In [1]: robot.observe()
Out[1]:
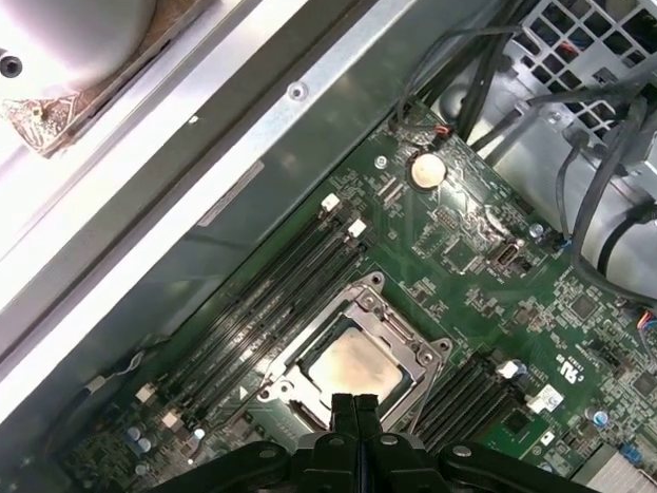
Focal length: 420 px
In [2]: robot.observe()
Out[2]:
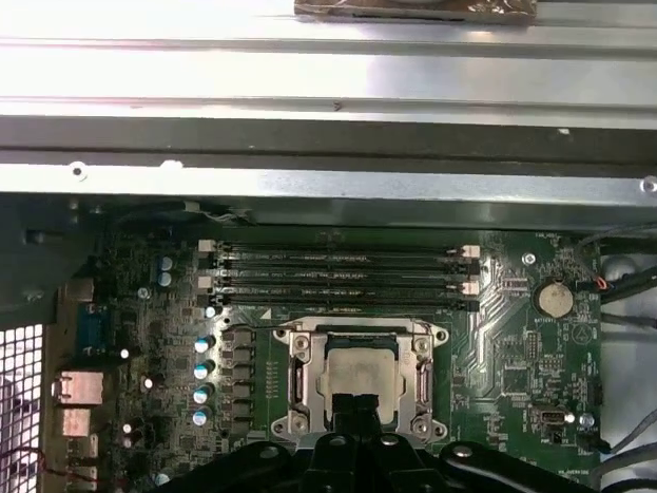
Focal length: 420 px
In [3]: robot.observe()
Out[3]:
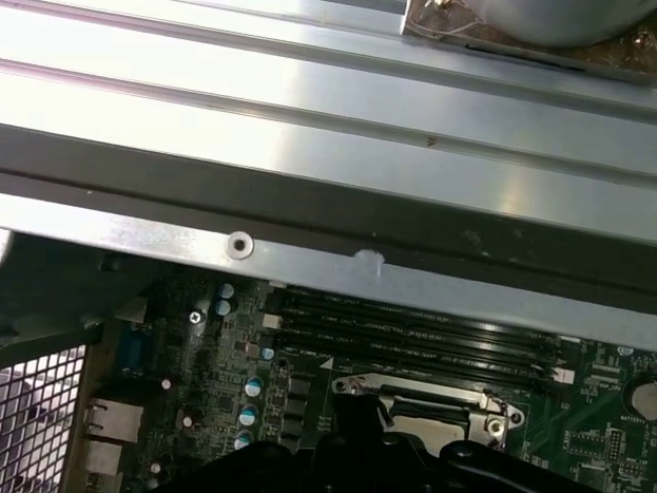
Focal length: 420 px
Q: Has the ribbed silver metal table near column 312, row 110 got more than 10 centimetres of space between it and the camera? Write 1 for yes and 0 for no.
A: 1
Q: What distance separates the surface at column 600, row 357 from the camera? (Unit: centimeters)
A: 22.0 centimetres
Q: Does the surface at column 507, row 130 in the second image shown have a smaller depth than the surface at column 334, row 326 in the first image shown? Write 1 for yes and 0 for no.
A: 1
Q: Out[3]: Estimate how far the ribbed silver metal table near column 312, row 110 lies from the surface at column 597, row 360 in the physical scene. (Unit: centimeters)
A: 21.1 centimetres
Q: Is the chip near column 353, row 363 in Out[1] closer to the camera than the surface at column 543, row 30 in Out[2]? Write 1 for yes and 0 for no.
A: 1
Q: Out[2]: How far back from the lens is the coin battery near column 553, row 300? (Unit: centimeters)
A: 24.0 centimetres
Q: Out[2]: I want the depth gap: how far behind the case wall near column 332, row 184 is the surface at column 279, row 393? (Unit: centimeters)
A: 14.3 centimetres
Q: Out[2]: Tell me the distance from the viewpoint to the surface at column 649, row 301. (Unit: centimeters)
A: 26.3 centimetres
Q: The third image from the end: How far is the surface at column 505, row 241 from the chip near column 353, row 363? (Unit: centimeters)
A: 11.5 centimetres
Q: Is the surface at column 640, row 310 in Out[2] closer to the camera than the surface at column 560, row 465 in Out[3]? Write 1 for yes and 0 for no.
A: 0
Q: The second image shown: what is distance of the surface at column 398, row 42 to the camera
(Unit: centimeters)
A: 27.9 centimetres
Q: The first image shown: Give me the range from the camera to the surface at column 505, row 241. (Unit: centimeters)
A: 24.7 centimetres
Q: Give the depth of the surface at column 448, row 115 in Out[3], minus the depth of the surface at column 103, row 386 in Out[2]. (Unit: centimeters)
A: 3.3 centimetres
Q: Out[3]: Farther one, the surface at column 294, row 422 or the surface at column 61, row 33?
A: the surface at column 61, row 33
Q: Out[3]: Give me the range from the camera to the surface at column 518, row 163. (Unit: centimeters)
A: 25.0 centimetres
